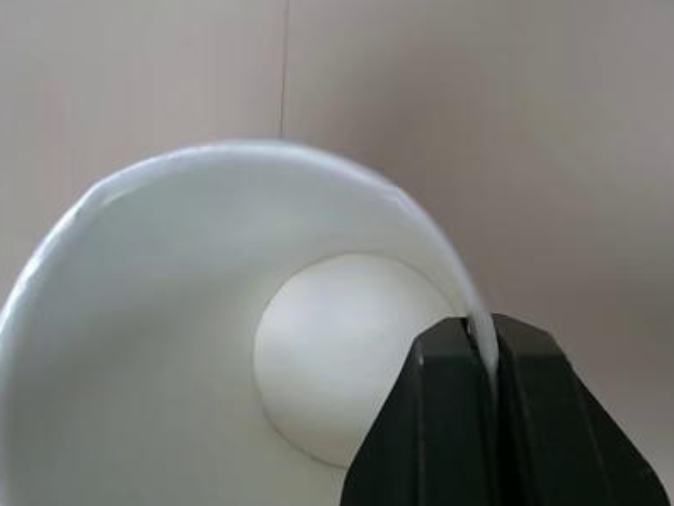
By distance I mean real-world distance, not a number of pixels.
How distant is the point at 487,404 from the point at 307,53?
22.5cm

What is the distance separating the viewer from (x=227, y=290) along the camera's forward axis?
0.14 meters

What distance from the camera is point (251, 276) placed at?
140mm

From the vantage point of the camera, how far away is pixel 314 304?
151 mm

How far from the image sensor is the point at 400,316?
0.468ft

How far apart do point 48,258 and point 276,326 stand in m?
0.08

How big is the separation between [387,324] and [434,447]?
0.08 m

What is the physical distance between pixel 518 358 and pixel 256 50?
0.24 metres

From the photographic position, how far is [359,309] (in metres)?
0.15

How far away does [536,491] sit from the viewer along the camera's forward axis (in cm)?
5.8

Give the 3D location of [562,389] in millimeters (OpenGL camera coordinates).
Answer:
(23, -14, -67)

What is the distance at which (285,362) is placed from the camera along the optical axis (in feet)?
0.51

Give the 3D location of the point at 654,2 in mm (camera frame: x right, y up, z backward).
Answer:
(94, 75, -194)

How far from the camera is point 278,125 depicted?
280mm

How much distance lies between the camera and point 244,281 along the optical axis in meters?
0.14

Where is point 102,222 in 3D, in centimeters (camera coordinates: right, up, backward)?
(-2.8, 0.4, -8.3)
